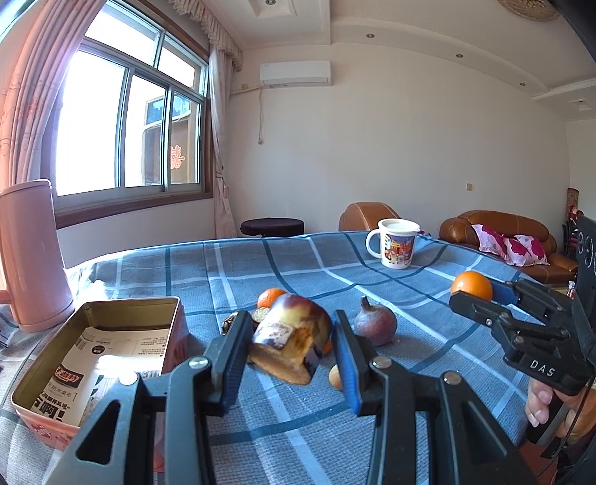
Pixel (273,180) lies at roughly 2.61 m from the camera.
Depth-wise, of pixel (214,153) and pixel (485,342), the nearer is pixel (485,342).
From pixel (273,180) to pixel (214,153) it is 0.72 m.
